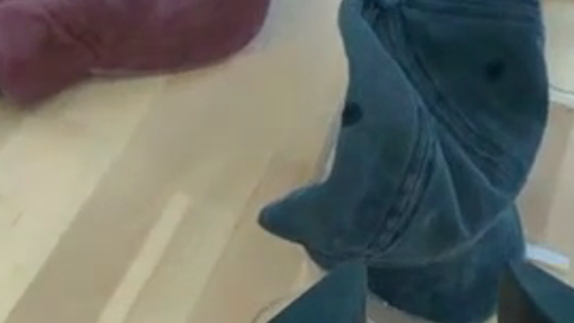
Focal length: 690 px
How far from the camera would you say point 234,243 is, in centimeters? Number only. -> 43.7
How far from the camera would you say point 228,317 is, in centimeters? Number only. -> 41.0
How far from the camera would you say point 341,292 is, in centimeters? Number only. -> 9.2
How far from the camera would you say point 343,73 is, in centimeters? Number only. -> 51.7
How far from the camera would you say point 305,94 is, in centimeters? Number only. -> 50.4
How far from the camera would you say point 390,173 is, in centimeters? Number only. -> 27.6
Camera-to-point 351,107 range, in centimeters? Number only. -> 27.3
